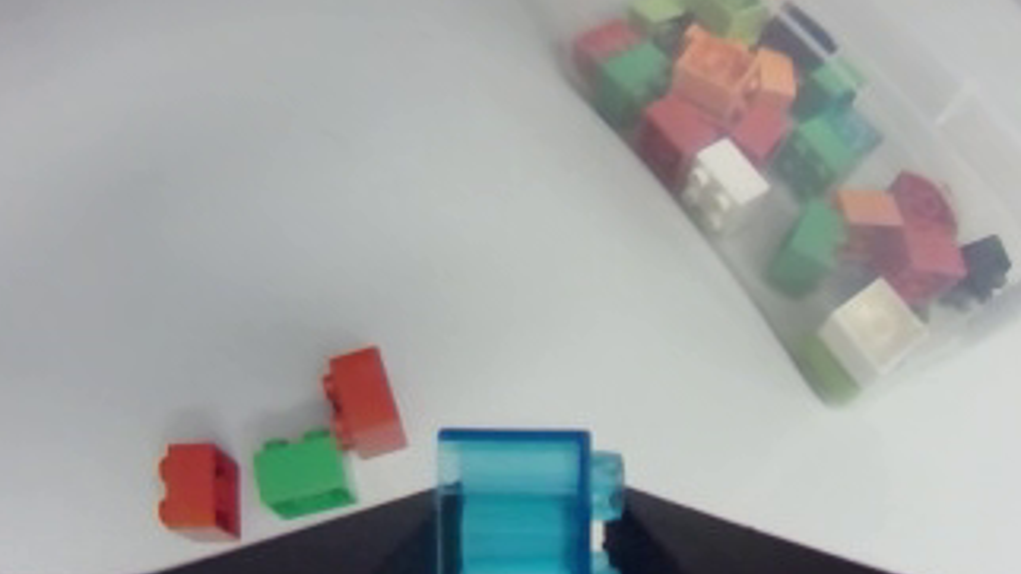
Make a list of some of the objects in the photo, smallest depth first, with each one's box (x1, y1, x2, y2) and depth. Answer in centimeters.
- red toy brick: [891, 171, 958, 238], 19.0 cm
- green toy brick: [793, 57, 866, 117], 20.2 cm
- orange toy brick: [159, 444, 241, 539], 22.7 cm
- green toy brick: [774, 117, 862, 200], 22.9 cm
- green toy brick: [254, 431, 355, 520], 23.5 cm
- white toy brick: [818, 279, 926, 387], 24.3 cm
- orange toy brick: [323, 346, 406, 460], 24.7 cm
- red toy brick: [729, 101, 790, 168], 24.9 cm
- green toy brick: [764, 200, 847, 295], 25.1 cm
- orange toy brick: [672, 32, 751, 121], 25.8 cm
- white toy brick: [682, 140, 771, 235], 29.5 cm
- red toy brick: [634, 95, 720, 190], 30.7 cm
- red toy brick: [574, 19, 641, 86], 30.8 cm
- green toy brick: [593, 41, 669, 130], 31.1 cm

